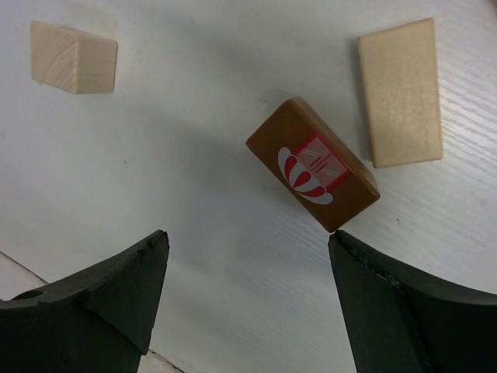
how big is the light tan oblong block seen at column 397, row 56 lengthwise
around 5.8cm
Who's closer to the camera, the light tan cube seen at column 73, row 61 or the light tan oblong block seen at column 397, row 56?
the light tan oblong block
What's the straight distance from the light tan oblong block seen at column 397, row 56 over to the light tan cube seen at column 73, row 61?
around 15.4cm
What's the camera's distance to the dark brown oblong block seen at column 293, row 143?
around 13.3cm
